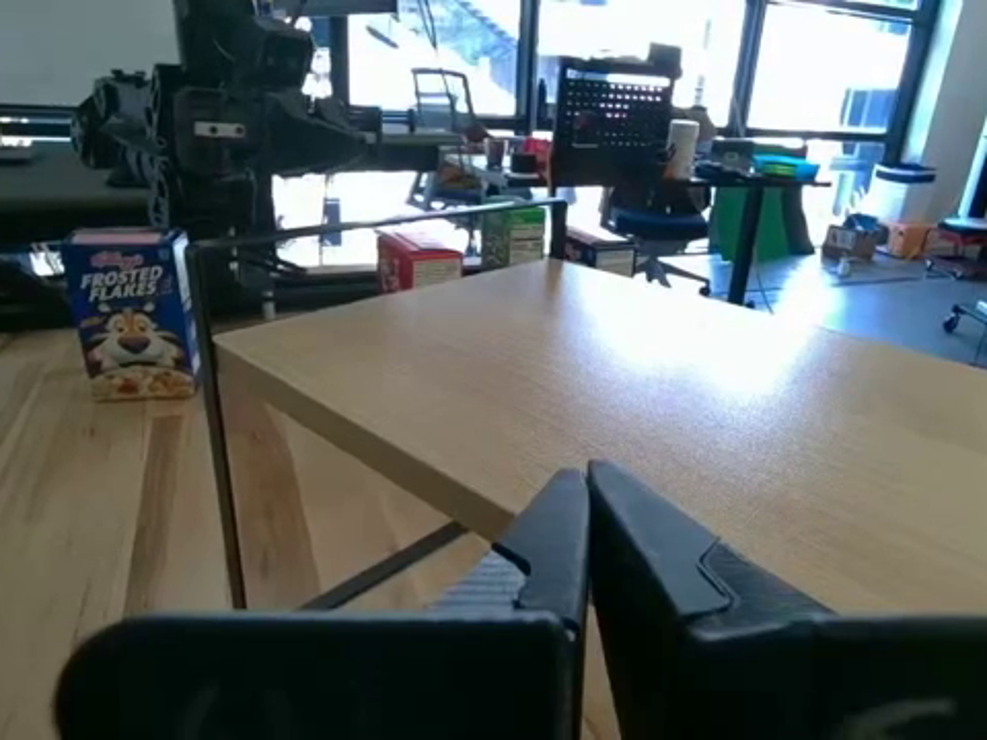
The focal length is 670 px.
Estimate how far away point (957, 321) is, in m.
3.55
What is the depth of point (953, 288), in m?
4.20
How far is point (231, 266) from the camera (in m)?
0.69
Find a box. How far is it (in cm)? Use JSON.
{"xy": [124, 264], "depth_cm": 46.8}
